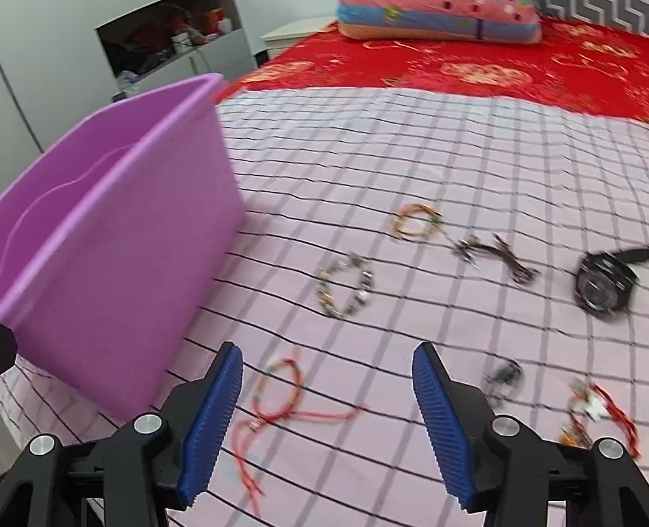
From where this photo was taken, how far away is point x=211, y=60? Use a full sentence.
The distance from the camera to point x=211, y=60 is 197.0 centimetres.
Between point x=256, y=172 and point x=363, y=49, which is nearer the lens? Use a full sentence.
For point x=363, y=49 versus point x=256, y=172, closer to the camera is point x=256, y=172.
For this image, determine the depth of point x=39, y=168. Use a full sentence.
Point x=39, y=168 sits 36.2 centimetres from the camera.
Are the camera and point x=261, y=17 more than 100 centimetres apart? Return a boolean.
true
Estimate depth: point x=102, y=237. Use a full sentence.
The estimated depth of point x=102, y=237 from the camera is 23.4 centimetres.
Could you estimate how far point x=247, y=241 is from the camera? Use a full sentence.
The distance between the camera and point x=247, y=241 comes out to 44.4 centimetres.
